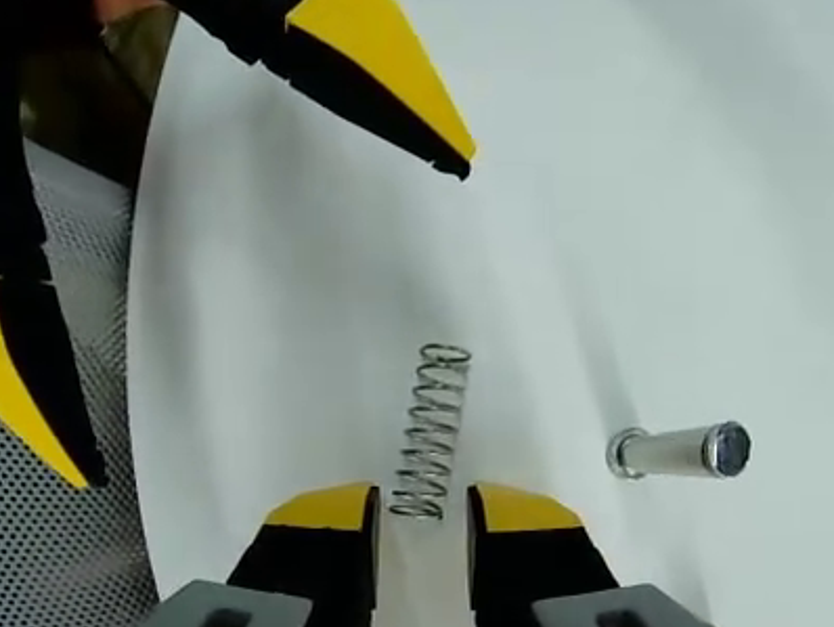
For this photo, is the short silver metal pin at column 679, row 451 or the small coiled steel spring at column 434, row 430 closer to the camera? the short silver metal pin
